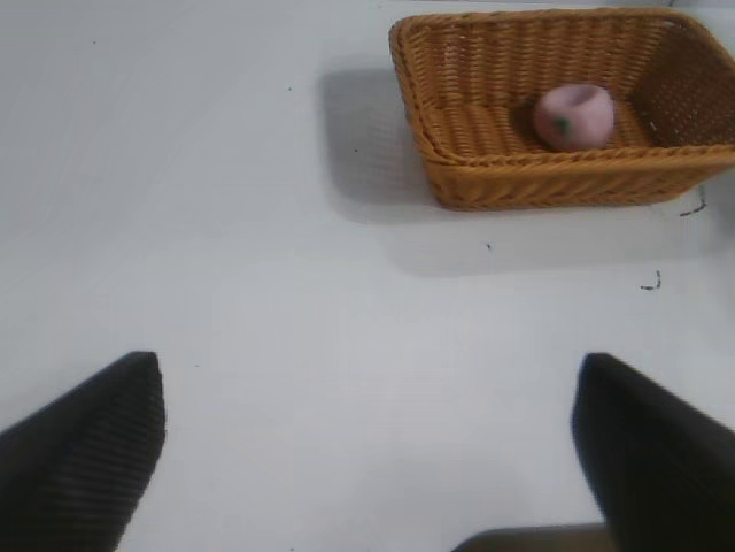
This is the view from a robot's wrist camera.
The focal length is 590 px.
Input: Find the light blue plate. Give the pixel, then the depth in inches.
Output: No light blue plate in this image
